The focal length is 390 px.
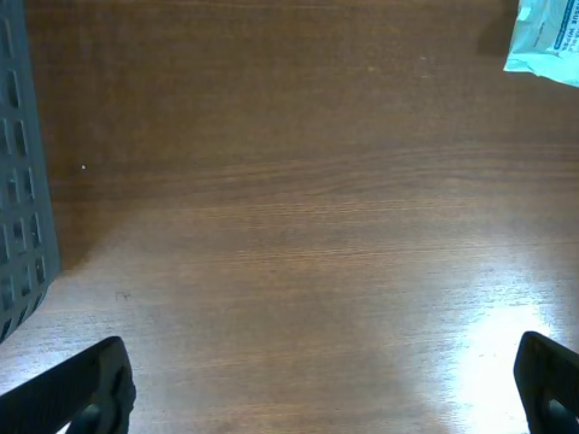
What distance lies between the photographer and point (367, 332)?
407 mm

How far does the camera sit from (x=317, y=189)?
380mm

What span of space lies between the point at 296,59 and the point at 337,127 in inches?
2.81

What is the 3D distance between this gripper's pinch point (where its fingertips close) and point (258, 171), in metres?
0.29

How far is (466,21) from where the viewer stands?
0.35 meters

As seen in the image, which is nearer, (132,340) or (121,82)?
(121,82)

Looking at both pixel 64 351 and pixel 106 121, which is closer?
pixel 106 121

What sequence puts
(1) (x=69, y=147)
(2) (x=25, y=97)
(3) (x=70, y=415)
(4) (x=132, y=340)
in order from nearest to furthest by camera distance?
(3) (x=70, y=415)
(2) (x=25, y=97)
(1) (x=69, y=147)
(4) (x=132, y=340)

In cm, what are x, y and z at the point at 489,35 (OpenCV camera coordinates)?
(19.0, -17.3, 35.4)

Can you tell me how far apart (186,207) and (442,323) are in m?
0.29

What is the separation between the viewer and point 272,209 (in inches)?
15.09

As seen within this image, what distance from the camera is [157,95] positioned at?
36.5 centimetres

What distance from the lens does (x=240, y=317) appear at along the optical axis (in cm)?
40.3

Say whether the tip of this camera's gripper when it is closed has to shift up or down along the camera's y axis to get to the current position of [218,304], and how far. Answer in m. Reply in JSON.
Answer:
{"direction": "down", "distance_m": 0.054}

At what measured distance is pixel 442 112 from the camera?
36.7 cm

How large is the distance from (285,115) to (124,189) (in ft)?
0.54

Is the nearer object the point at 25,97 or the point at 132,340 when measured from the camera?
the point at 25,97

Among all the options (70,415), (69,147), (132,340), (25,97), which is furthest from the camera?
(132,340)

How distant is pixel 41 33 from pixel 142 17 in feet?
0.28

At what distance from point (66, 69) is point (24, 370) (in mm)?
295

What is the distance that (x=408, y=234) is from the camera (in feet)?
1.27

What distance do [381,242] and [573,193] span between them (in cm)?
21.0

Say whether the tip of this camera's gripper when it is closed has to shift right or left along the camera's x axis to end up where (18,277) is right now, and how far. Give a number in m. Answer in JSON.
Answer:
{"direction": "left", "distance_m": 0.216}

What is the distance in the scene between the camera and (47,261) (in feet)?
1.21

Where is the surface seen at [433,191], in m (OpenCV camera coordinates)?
(0.144, -0.026, 0.380)

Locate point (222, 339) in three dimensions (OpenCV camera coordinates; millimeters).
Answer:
(-67, 125, 407)

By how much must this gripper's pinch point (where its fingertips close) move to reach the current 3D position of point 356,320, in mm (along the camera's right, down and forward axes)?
(62, 74, 310)
